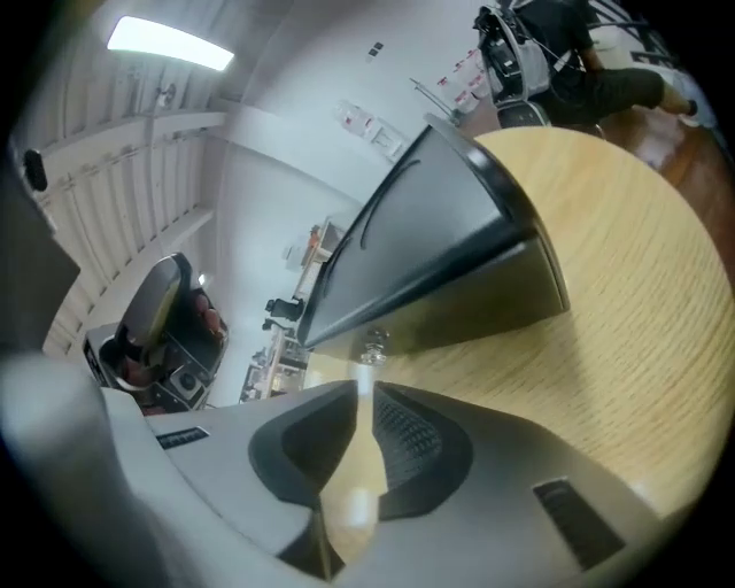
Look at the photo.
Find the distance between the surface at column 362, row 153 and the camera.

3.15m

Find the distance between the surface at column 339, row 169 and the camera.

3.37m

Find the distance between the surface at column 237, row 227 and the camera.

4.30m

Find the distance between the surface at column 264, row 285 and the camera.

6.09m

